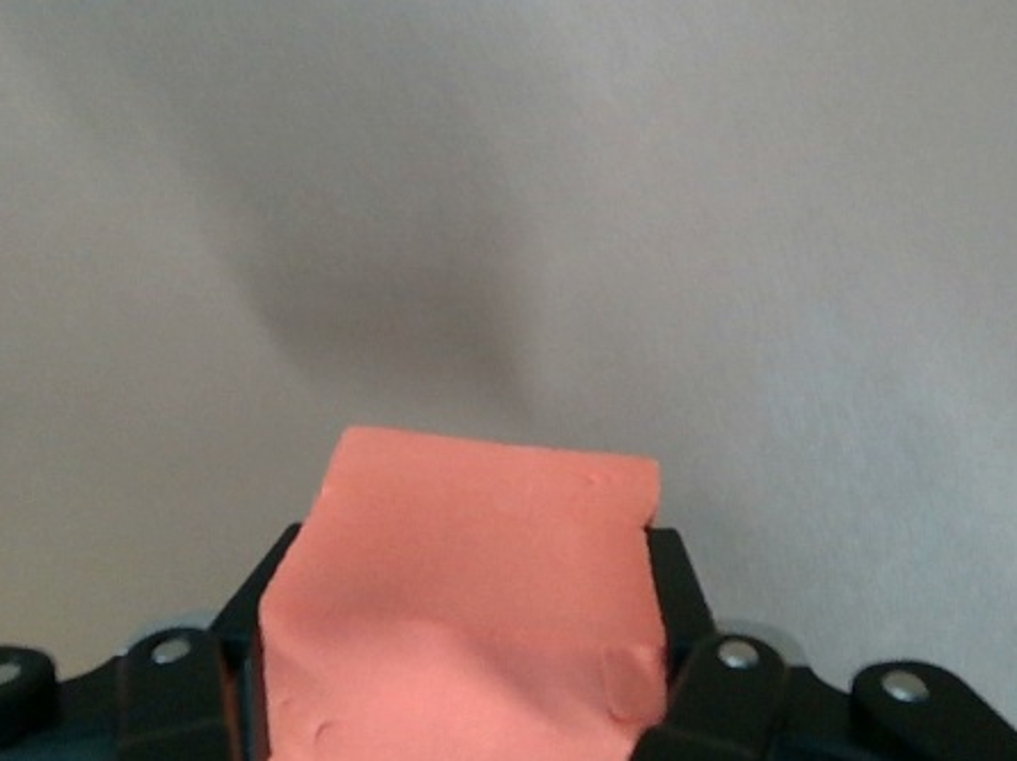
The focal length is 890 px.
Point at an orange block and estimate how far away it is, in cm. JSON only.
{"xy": [462, 620], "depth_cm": 11.8}
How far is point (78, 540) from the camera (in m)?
0.29
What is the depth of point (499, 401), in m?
0.27
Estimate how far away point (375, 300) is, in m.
0.27
